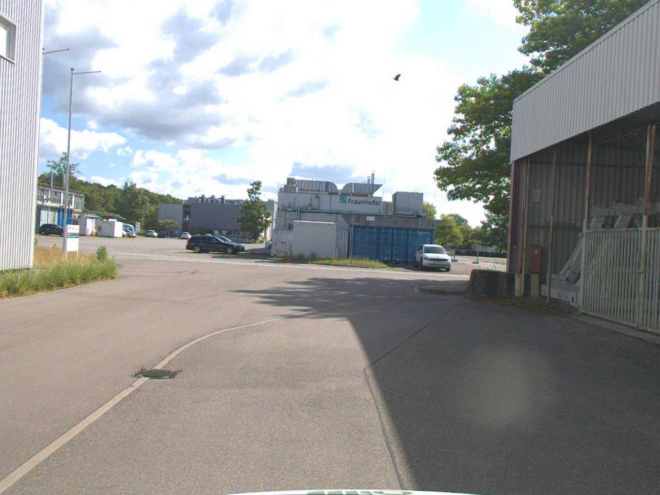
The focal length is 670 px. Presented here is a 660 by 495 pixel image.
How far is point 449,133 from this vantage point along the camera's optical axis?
30.7m

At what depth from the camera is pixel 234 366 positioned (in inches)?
327

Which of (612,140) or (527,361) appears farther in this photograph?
(612,140)

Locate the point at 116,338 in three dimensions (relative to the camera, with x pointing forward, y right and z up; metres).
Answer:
(9.97, -3.20, -1.29)

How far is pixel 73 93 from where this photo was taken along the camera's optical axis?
29.8 meters

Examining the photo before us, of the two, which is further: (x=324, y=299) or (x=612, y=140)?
(x=612, y=140)

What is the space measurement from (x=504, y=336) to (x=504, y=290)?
8486 mm

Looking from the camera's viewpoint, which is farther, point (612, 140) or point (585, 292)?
point (612, 140)

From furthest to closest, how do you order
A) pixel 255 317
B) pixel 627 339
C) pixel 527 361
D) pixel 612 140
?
pixel 612 140, pixel 255 317, pixel 627 339, pixel 527 361

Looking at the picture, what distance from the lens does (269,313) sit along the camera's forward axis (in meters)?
14.2

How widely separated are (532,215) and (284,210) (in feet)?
118

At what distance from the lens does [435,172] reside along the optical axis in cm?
2992

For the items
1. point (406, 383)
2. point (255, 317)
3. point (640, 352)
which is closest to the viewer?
point (406, 383)

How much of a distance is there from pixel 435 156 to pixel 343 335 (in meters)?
21.0

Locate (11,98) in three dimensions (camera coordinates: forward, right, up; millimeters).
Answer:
(18114, -8703, 3872)

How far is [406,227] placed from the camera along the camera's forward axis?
4854cm

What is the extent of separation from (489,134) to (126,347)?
862 inches

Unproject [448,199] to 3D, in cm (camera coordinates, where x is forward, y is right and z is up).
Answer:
(3123, 553, 216)

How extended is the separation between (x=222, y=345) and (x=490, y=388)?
14.1 ft

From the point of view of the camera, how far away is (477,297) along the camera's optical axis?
1932 centimetres

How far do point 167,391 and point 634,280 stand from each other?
31.1 ft

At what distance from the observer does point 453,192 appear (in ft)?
98.8

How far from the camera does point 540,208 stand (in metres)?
20.0
